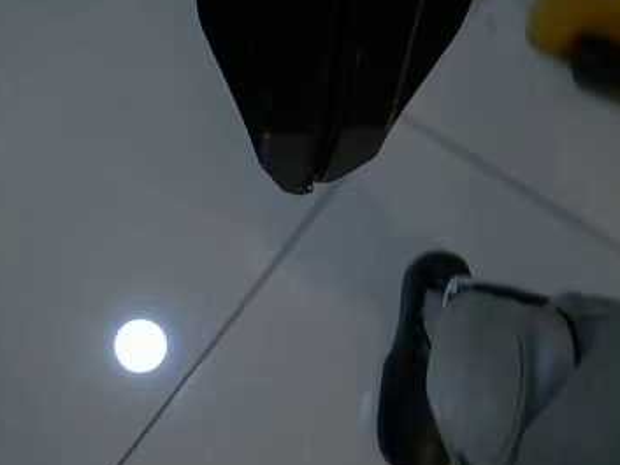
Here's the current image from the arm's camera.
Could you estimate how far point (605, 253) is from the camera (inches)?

26.7 inches

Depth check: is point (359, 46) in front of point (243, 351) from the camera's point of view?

Yes

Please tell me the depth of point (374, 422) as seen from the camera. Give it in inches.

24.7 inches

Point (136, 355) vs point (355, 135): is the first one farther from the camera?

Yes

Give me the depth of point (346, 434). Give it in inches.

24.5 inches

